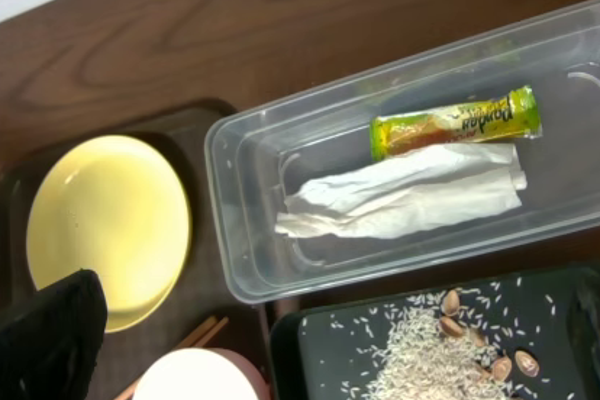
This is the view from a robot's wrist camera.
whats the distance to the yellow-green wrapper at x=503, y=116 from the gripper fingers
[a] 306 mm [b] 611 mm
a
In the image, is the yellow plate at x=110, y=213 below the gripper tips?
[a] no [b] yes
a
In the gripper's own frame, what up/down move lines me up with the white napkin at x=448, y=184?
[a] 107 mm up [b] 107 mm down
b
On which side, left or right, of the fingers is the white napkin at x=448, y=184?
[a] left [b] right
b
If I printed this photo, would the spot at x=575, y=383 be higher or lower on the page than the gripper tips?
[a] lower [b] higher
a
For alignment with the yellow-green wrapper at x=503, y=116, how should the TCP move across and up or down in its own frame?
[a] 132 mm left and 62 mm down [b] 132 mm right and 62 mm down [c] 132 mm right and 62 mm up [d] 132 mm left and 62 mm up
b
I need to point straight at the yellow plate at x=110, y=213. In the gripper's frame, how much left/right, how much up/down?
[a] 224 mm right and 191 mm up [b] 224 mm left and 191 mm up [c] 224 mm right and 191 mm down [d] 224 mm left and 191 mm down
d
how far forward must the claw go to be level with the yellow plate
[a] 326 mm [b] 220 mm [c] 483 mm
a
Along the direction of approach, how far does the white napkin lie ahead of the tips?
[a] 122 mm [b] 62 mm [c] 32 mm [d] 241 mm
d
